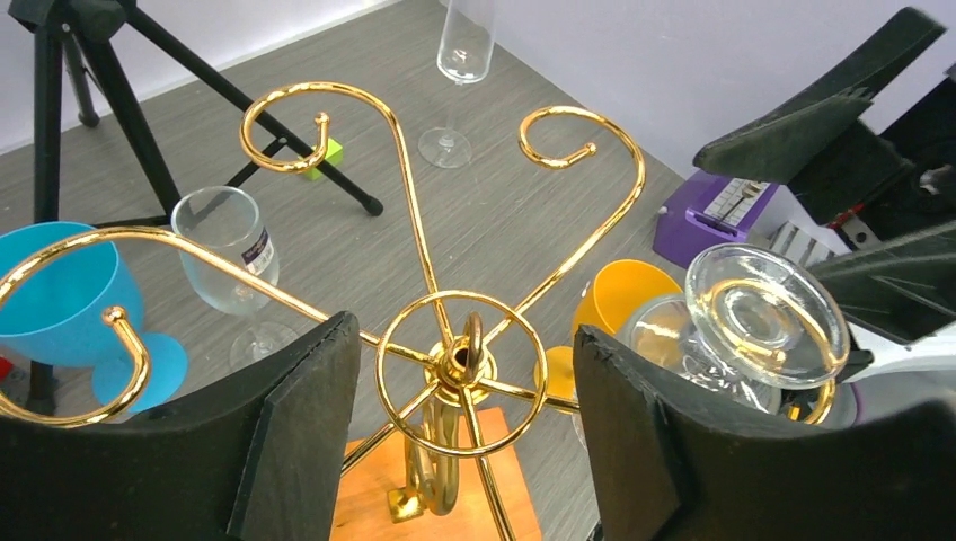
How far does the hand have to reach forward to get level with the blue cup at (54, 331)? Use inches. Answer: 3.0
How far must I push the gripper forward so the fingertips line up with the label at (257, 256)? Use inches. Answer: 4.8
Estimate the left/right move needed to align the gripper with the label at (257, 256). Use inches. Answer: 5.3 to the left
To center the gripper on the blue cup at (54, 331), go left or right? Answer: left
